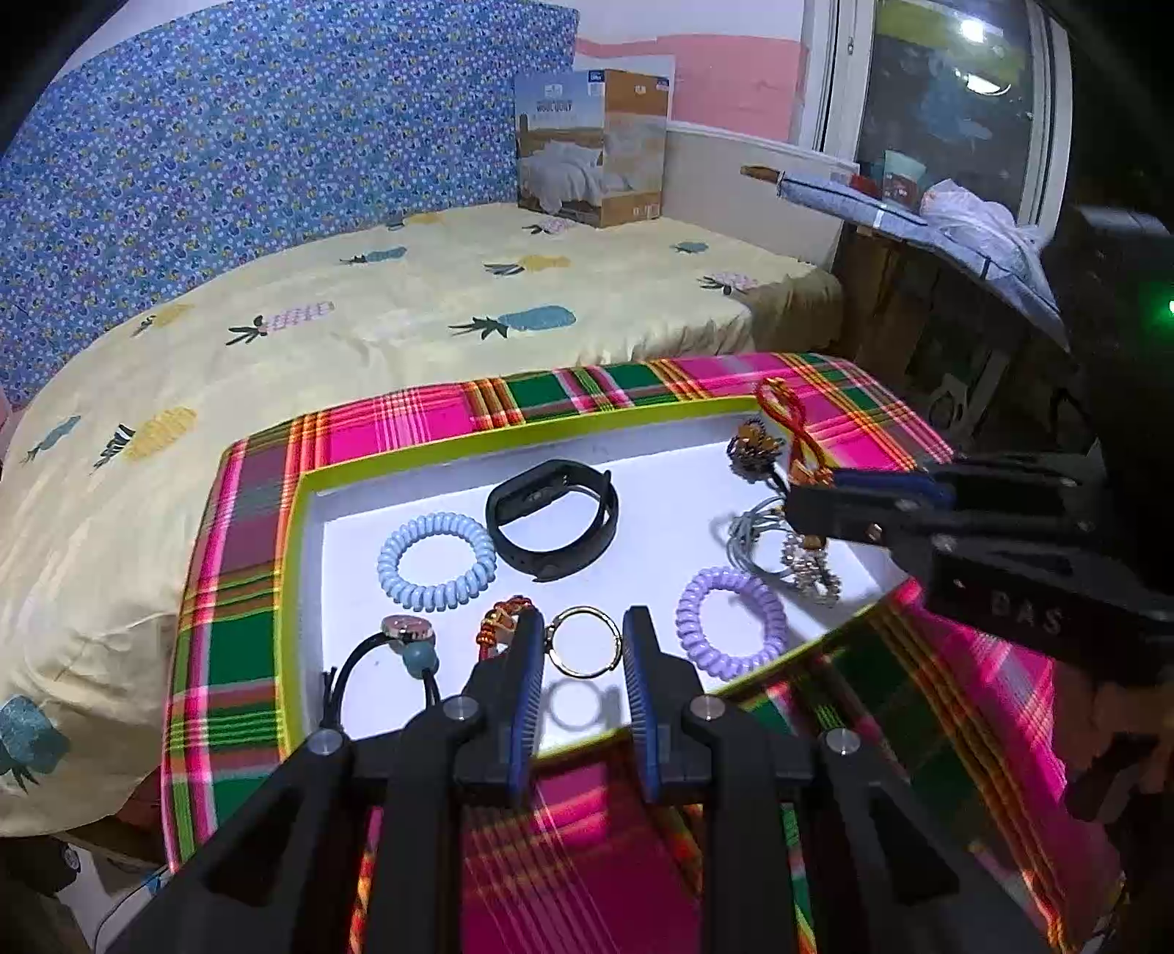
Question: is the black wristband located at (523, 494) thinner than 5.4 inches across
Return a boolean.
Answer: true

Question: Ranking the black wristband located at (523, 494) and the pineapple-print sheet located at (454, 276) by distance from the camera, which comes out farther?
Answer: It's the pineapple-print sheet.

